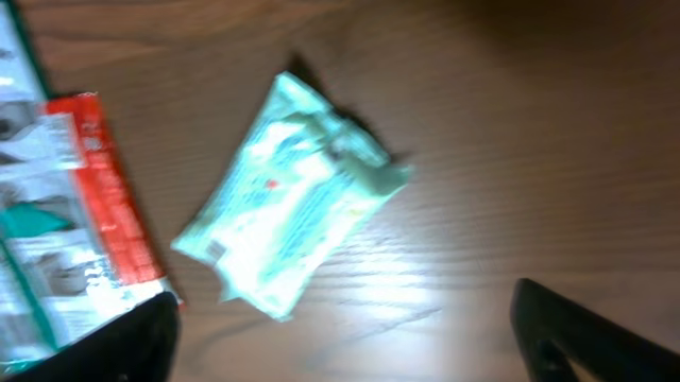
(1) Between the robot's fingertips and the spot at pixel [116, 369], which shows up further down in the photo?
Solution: the spot at pixel [116, 369]
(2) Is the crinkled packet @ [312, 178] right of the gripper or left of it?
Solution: left
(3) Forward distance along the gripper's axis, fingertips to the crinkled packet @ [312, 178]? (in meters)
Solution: 0.105 meters
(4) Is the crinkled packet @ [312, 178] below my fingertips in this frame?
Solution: no
